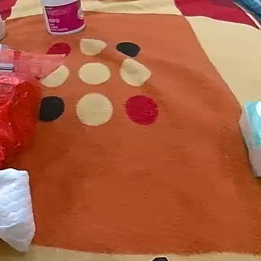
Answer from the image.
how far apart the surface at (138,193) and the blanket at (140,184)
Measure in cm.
0.7 centimetres

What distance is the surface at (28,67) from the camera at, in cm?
19.1 centimetres

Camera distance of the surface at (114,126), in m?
0.223 metres

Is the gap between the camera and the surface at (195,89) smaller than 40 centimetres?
Yep

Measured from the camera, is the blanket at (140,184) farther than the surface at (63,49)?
Nope

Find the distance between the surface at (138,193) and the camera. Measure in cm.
17.9 centimetres

